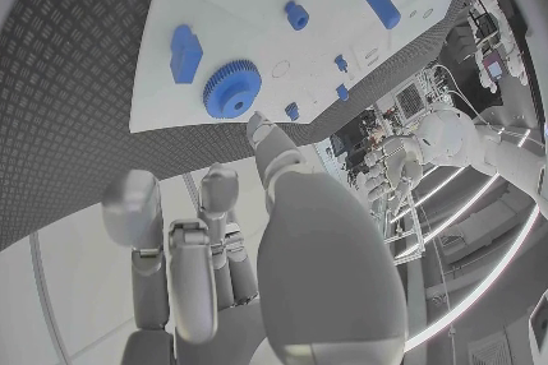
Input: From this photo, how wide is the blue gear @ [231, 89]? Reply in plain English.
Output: Best guess: 2.2 inches.
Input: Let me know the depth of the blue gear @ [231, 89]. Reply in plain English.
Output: That's 5.7 inches.
